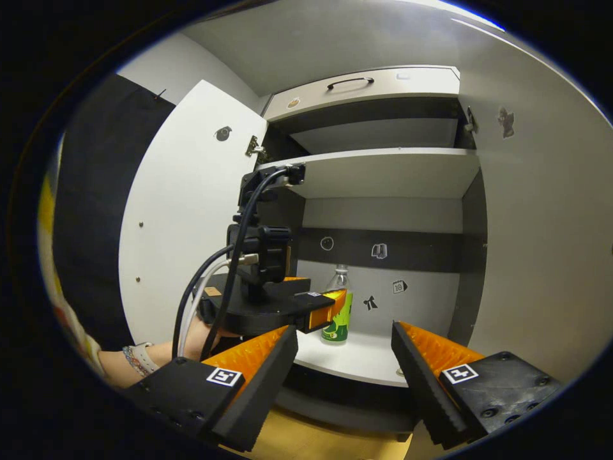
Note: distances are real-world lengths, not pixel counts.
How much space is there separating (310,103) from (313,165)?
18.7cm

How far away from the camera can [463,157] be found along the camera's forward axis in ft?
0.816

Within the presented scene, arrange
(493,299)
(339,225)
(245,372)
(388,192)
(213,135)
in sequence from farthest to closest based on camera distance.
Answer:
(339,225) > (388,192) > (213,135) > (493,299) > (245,372)

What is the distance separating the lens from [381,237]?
1.651 ft

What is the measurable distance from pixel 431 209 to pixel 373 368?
442 millimetres

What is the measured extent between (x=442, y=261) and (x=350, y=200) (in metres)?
0.318

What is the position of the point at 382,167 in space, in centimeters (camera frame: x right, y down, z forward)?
(14.5, -14.3, 36.4)

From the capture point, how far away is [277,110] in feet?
1.478

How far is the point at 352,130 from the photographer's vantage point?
1.560 ft

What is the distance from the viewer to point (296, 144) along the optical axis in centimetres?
57.9

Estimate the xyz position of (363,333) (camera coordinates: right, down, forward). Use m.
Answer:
(0.136, 0.305, 0.448)

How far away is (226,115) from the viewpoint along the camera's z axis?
1.160 ft

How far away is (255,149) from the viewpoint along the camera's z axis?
437 millimetres

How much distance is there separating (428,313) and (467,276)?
0.160m

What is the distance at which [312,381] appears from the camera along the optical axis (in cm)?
44.2

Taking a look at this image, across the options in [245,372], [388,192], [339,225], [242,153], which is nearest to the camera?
[245,372]

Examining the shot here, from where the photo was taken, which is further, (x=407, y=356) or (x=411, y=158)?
(x=411, y=158)

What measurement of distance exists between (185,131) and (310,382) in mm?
749

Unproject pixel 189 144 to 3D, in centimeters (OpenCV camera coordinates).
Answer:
(-22.4, -17.7, 30.4)

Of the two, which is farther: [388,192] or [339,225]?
[339,225]

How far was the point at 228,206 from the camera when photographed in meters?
0.401

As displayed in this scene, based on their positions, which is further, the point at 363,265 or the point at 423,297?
the point at 363,265

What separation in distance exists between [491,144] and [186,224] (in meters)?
0.488
